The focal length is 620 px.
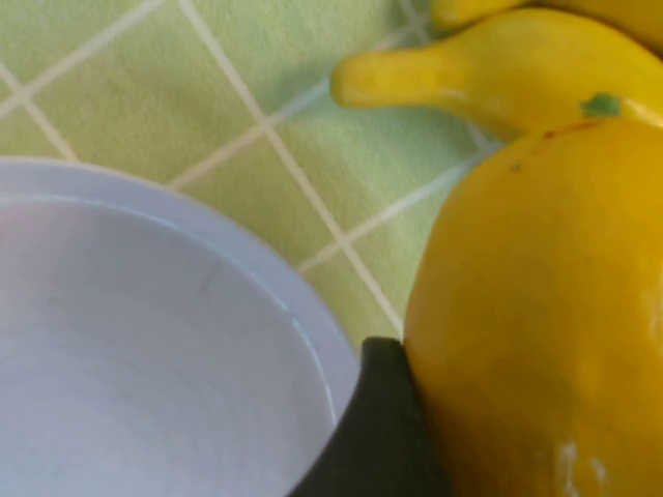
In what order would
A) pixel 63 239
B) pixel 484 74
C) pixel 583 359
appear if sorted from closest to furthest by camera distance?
pixel 583 359, pixel 484 74, pixel 63 239

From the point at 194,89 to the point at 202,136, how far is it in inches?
0.47

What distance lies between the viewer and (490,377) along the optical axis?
0.091m

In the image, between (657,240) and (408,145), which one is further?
(408,145)

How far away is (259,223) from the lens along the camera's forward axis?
0.569ft

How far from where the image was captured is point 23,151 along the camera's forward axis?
165 mm

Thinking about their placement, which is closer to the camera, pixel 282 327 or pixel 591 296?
pixel 591 296

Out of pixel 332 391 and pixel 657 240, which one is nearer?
pixel 657 240

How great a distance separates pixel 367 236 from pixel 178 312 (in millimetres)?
56

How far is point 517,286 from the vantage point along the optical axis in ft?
0.303

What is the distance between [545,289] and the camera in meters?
0.090

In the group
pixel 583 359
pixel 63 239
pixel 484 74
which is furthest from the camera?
pixel 63 239

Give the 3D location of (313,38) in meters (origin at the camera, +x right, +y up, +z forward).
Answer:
(-0.004, 0.056, 0.161)

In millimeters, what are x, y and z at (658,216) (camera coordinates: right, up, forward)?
(46, 6, 87)

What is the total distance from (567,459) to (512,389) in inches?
0.44

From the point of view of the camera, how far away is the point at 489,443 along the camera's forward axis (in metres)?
0.089

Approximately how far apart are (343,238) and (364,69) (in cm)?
4.7

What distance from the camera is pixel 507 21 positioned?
5.76 inches

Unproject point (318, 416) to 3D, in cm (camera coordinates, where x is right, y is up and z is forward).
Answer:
(-0.3, -4.7, 18.2)

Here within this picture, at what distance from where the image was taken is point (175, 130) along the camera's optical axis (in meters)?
0.166

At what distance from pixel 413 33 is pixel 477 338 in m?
0.100

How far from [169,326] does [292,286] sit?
0.124 feet

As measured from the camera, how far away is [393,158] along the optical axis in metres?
0.170
